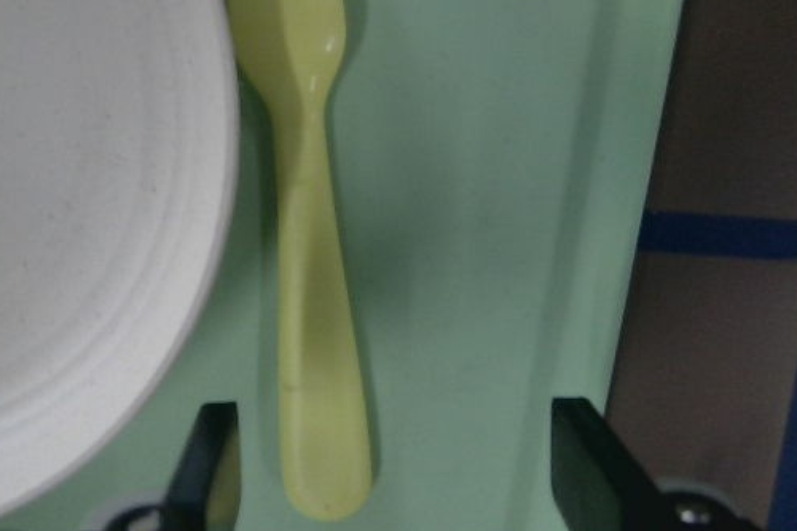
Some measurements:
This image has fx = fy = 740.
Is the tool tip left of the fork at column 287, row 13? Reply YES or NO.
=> NO
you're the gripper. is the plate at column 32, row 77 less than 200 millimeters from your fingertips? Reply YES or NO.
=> YES
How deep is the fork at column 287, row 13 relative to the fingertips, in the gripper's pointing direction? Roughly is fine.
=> 2 centimeters
